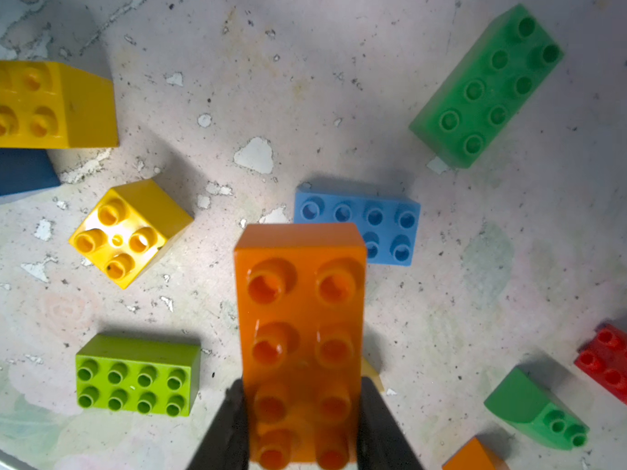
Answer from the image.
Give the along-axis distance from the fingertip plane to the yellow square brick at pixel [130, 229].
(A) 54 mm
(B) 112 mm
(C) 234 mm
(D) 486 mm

(A) 54 mm

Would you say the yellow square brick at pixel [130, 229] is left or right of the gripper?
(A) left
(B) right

(A) left

